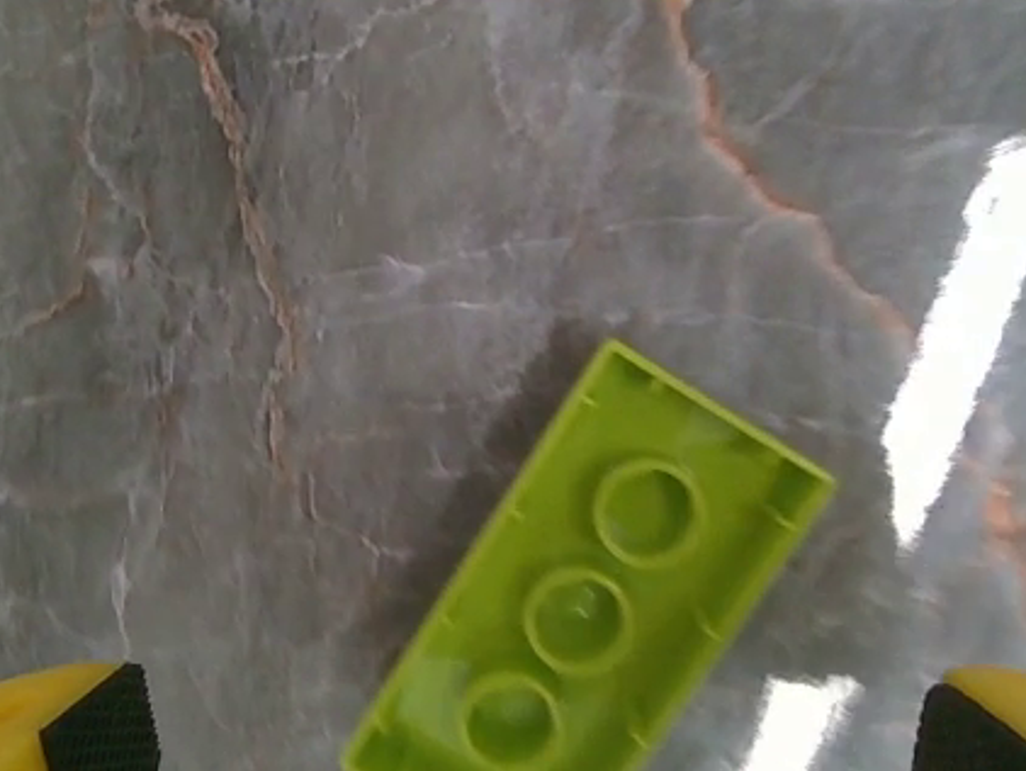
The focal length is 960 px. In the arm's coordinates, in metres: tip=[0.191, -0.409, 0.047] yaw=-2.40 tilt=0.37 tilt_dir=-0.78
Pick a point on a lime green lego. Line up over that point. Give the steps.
Lime green lego: at (657, 511)
Going straight down, the gripper lands at: (541, 618)
Error right in the image ≈ 0.014 m
Error up in the image ≈ 0.013 m
Image right, in the arm's axes = (cos(yaw), sin(yaw)) = (cos(-2.40), sin(-2.40)) = (-0.737, -0.675)
Image up, in the arm's axes = (-sin(yaw), cos(yaw)) = (0.675, -0.737)
Move = error right * image right + error up * image up = 0.014 * (-0.737, -0.675) + 0.013 * (0.675, -0.737) = (-0.002, -0.019) m
Goal = tip + move = (0.191, -0.409) + (-0.002, -0.019) = (0.189, -0.428) m
Length of the move = sqrt((-0.002)^2 + (-0.019)^2) = 0.019 m
Already lined up (within 0.02 m)? 0.019 < 0.02, so yes
